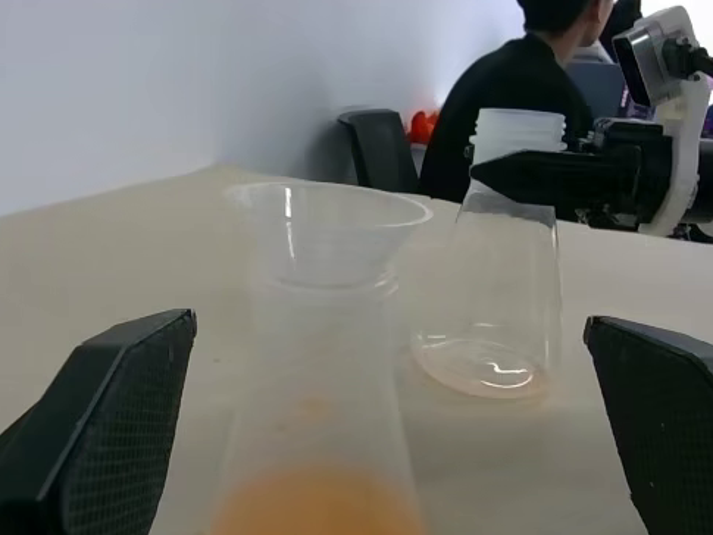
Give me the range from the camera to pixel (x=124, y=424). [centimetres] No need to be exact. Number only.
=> 7
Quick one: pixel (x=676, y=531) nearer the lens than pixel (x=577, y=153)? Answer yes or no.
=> Yes
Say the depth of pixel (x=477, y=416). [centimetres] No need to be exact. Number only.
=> 33
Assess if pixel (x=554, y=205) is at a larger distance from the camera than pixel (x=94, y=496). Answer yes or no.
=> Yes
